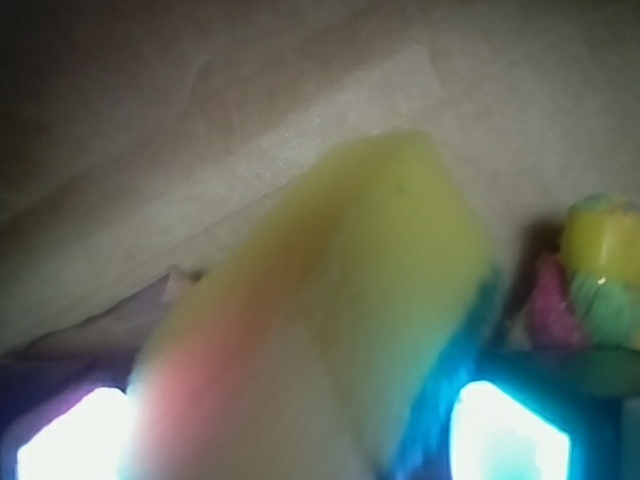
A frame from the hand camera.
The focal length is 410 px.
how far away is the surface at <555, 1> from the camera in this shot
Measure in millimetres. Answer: 83 millimetres or so.
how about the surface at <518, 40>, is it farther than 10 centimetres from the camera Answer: no
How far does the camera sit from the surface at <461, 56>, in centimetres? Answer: It's about 8.2 centimetres away.
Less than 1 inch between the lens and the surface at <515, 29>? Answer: no
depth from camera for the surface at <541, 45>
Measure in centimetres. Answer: Maybe 8.3 centimetres.
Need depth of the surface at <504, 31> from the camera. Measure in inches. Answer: Roughly 3.2 inches from the viewpoint.
